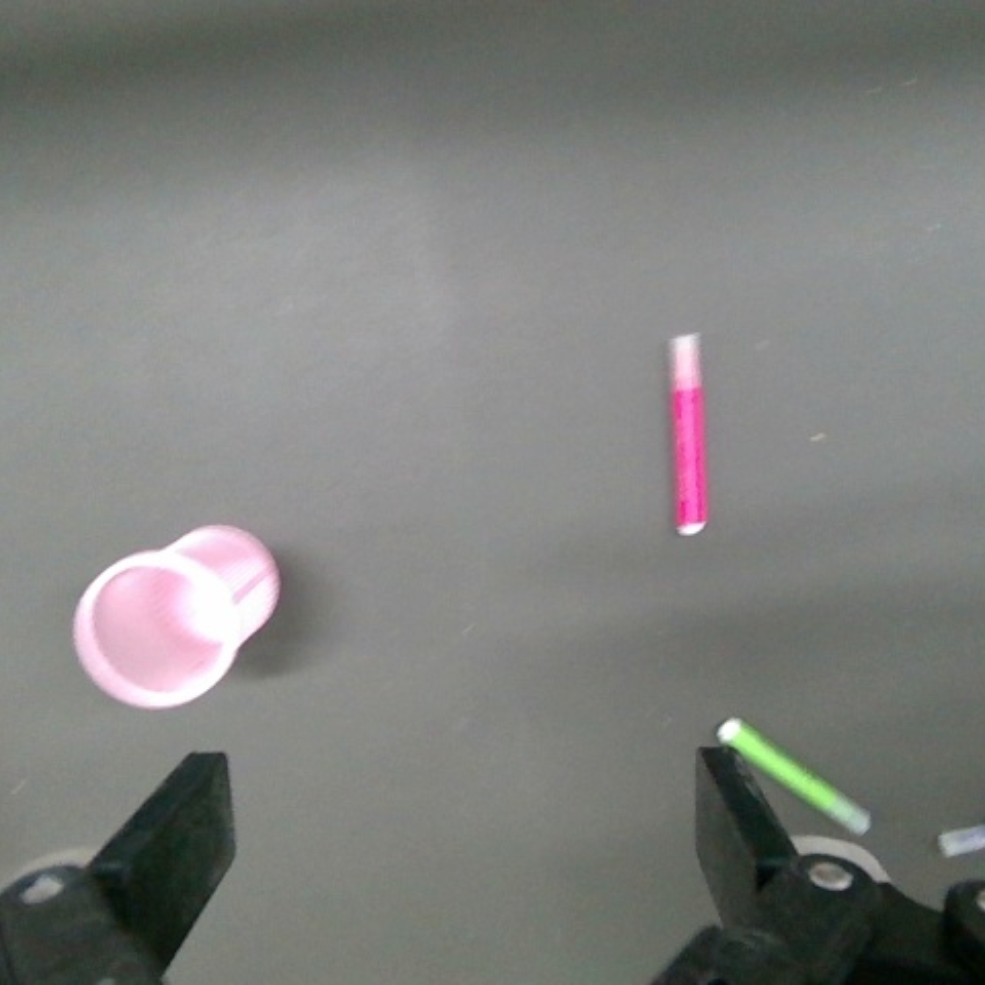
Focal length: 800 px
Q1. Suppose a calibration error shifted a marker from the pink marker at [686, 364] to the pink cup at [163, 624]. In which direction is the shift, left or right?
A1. left

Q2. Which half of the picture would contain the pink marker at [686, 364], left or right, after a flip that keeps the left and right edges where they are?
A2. right

